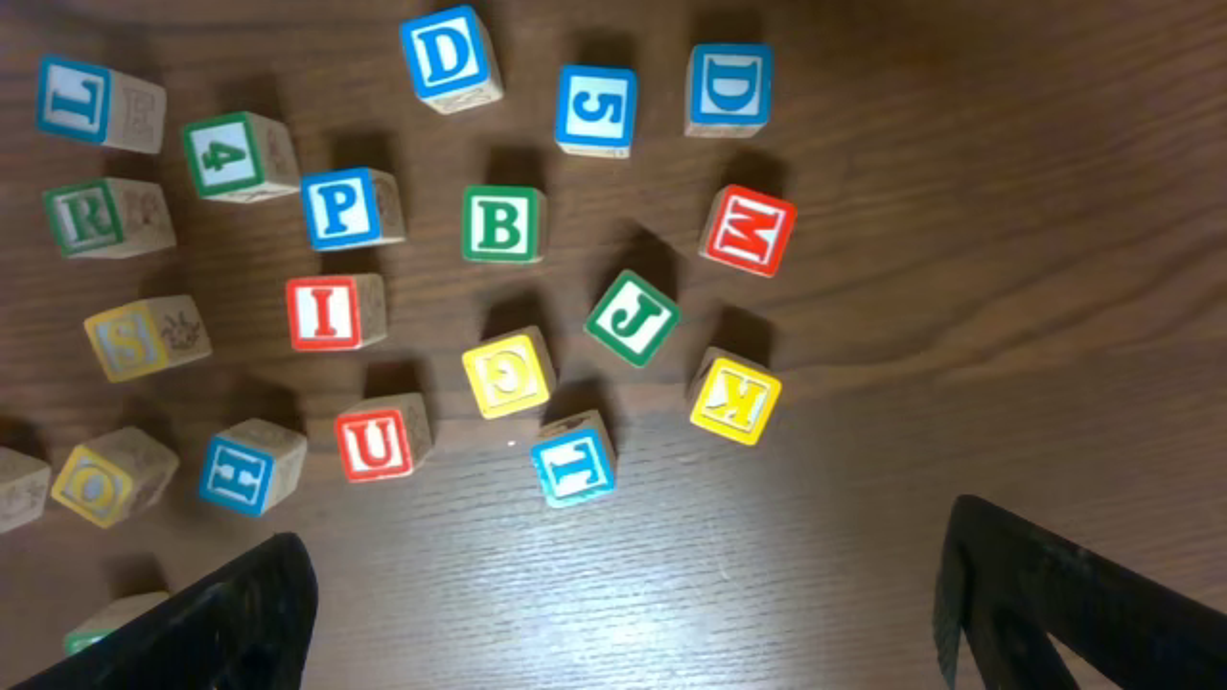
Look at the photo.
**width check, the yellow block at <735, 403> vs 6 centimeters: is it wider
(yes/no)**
no

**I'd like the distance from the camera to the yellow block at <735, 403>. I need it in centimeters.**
26.0 centimeters

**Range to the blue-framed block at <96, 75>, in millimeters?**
251 millimeters

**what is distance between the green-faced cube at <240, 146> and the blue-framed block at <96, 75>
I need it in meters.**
0.065 meters

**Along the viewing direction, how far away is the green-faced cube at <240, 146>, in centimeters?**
25.2 centimeters

